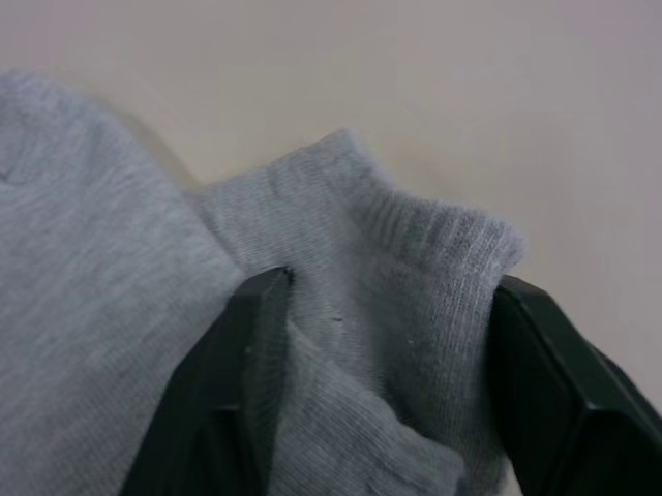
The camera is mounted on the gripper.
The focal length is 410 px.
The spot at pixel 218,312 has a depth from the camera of 3 inches.
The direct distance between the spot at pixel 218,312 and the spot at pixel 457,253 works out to 2 inches.
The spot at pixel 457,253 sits 3 inches from the camera.
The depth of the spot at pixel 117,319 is 3 inches.
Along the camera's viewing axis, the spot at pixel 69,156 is 4 inches out.
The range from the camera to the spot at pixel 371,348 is 4 inches.
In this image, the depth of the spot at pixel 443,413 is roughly 3 inches.
